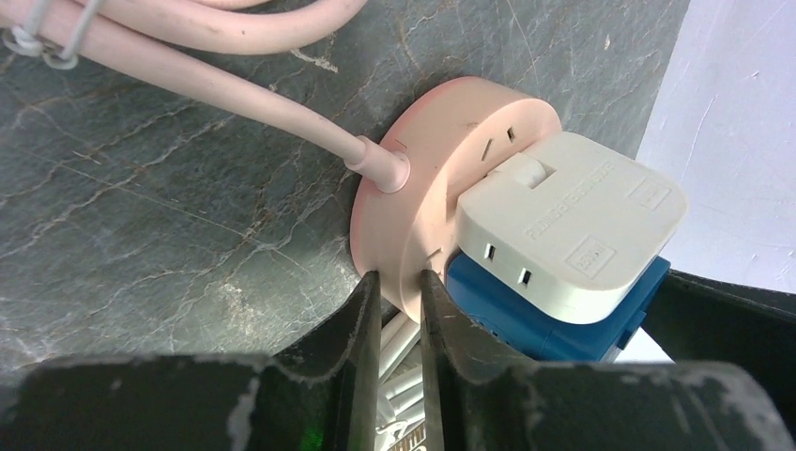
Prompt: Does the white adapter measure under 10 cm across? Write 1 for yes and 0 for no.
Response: 1

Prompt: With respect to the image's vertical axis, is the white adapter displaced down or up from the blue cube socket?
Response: up

